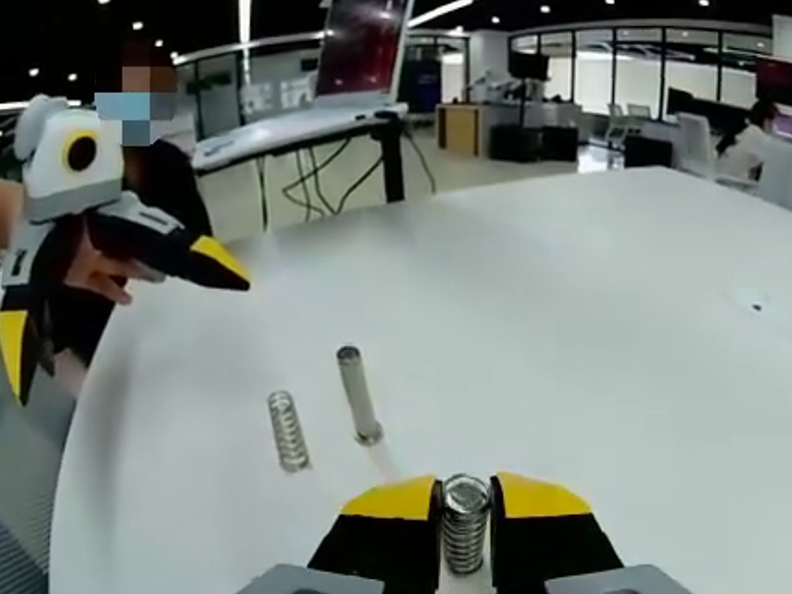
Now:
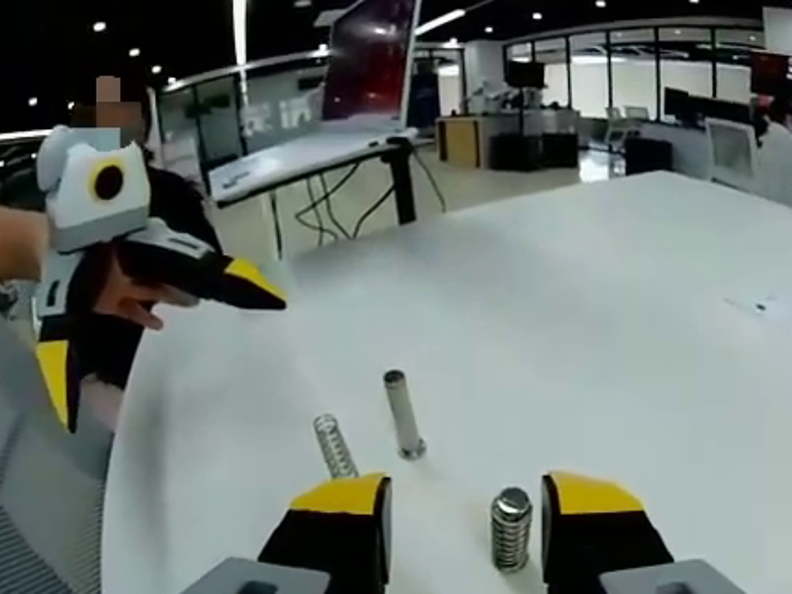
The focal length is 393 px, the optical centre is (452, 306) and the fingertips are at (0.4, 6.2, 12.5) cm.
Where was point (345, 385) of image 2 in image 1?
[306, 361]
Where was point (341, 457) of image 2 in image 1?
[292, 438]
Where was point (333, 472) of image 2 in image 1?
[281, 454]
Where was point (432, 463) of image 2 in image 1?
[388, 450]
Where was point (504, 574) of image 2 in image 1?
[458, 576]
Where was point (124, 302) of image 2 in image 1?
[95, 276]
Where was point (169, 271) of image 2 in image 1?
[137, 246]
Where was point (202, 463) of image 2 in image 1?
[158, 437]
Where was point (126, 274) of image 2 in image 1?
[96, 247]
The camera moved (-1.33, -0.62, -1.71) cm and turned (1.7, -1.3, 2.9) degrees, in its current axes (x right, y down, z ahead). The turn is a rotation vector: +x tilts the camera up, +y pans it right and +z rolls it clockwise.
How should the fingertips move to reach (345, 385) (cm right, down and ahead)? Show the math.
In image 1: (306, 361)
Lens distortion: too large to triangulate
Depth: about 27.9 cm
Right of the camera: about -7.9 cm
Down from the camera: about 5.9 cm
From the fingertips = (right, down, depth) - fingertips = (-7.9, 5.9, 27.9) - (0.4, 6.2, 12.5) = (-8.3, -0.3, 15.4) cm
Between the fingers? no
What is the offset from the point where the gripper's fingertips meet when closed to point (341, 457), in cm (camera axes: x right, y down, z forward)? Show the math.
In image 1: (292, 438)
Lens distortion: too large to triangulate
Depth: about 20.9 cm
Right of the camera: about -6.4 cm
Down from the camera: about 8.8 cm
From the fingertips = (right, down, depth) - fingertips = (-6.4, 8.8, 20.9) - (0.4, 6.2, 12.5) = (-6.8, 2.6, 8.4) cm
Between the fingers? no
